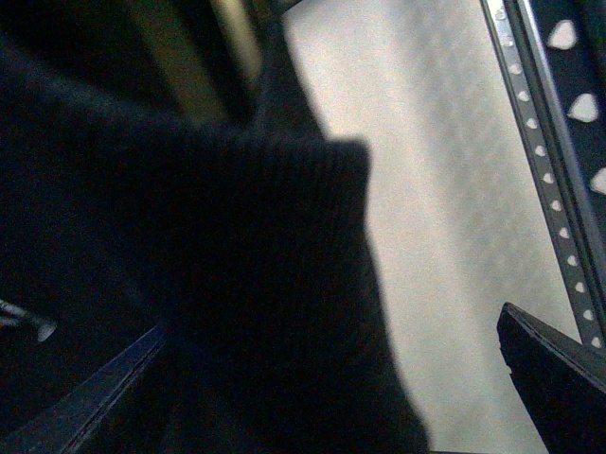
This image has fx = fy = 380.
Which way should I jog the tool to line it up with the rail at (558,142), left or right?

right

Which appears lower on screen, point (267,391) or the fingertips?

point (267,391)

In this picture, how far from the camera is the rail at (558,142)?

approx. 26.5 centimeters

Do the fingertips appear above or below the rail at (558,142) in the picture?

below

